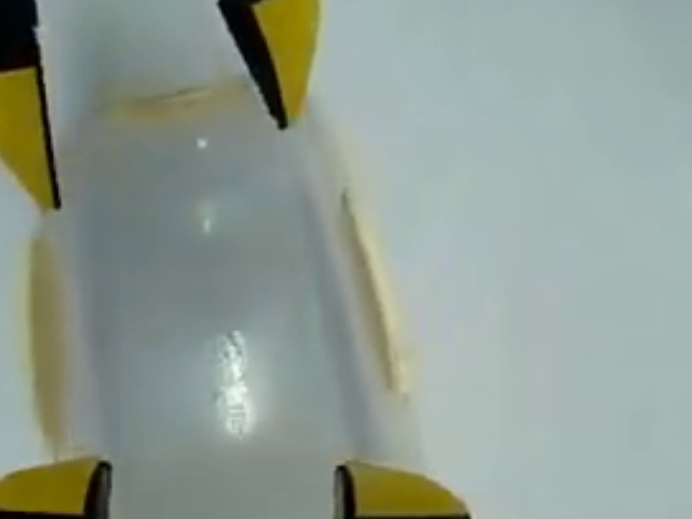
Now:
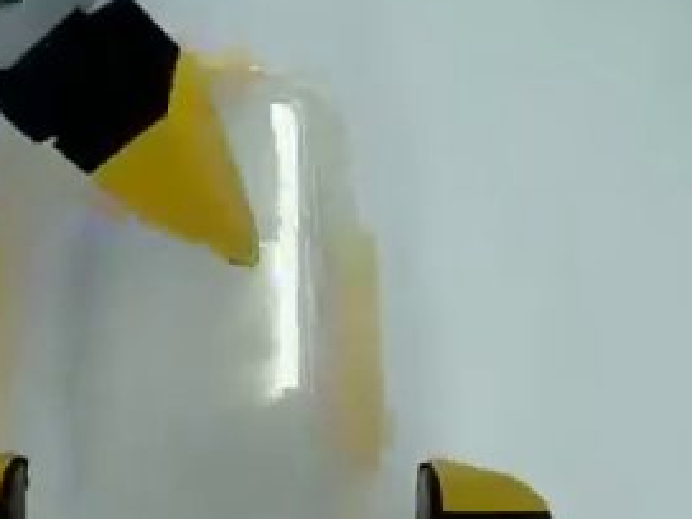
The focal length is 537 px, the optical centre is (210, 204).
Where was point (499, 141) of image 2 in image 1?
[454, 141]
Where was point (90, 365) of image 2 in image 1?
[124, 391]
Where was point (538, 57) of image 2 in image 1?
[474, 66]
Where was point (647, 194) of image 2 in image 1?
[586, 168]
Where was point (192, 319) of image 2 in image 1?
[215, 333]
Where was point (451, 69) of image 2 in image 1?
[402, 86]
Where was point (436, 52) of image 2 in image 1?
[386, 72]
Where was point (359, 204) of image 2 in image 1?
[345, 211]
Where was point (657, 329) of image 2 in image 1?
[617, 277]
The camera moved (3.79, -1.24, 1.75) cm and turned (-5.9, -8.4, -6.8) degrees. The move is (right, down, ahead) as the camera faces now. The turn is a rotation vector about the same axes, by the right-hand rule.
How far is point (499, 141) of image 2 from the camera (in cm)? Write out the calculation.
Same point in image 1: (454, 141)
Lens distortion: too large to triangulate
Estimated depth: about 22.3 cm
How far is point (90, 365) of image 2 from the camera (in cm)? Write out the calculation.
Same point in image 1: (124, 391)
Lens distortion: too large to triangulate
Estimated depth: about 21.3 cm
